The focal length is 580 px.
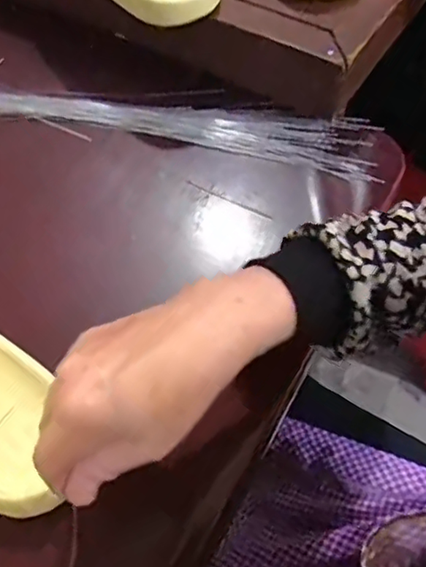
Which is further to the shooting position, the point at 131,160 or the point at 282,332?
the point at 131,160

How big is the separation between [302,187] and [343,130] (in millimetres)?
73

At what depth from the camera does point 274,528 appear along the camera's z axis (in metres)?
0.577

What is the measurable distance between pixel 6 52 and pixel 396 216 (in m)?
0.443

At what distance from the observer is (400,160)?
20.51 inches

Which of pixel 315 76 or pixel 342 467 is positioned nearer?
pixel 315 76

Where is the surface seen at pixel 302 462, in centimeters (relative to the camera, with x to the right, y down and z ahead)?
(9.4, 18.8, 62.3)

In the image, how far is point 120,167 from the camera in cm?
52.0

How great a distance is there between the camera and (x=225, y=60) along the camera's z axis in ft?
1.688

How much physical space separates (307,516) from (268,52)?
43.8 cm

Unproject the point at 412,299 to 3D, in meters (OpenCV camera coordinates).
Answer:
(0.116, 0.009, 0.340)

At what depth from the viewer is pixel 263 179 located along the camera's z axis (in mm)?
497

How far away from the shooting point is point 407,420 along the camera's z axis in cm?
107.0

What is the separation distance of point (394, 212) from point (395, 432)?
39.5 centimetres

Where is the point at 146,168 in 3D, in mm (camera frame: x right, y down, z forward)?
(-60, -104, 513)

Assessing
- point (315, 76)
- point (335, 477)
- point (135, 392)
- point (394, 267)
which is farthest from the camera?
point (335, 477)

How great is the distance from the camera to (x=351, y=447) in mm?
616

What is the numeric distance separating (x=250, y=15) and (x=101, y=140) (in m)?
0.171

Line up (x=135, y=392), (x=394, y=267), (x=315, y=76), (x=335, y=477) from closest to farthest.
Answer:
(x=135, y=392), (x=394, y=267), (x=315, y=76), (x=335, y=477)

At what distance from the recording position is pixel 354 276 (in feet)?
1.039

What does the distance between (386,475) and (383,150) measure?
316 millimetres

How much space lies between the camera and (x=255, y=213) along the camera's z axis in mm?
489

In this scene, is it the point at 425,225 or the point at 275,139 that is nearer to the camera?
the point at 425,225
